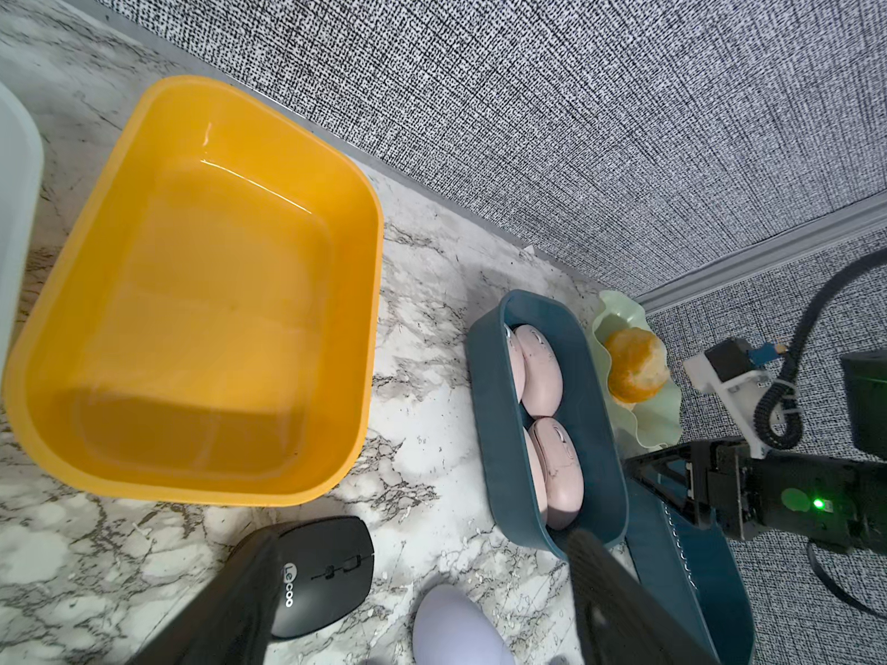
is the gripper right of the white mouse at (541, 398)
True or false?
false

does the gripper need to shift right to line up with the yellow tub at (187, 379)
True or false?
false

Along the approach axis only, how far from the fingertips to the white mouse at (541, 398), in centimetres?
25.6 cm

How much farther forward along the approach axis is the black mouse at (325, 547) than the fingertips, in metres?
0.088 m

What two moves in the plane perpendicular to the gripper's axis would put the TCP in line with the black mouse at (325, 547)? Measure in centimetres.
left by 5.6 cm / down by 12.4 cm

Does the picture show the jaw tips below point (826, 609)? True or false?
false

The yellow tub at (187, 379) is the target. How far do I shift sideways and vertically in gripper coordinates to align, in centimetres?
left by 14.4 cm / down by 4.1 cm

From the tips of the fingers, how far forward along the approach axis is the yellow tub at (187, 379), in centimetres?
13.6 cm

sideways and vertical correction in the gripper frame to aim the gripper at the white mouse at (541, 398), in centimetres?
right by 12.9 cm / down by 14.0 cm

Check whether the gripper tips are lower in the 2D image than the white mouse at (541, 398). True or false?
true

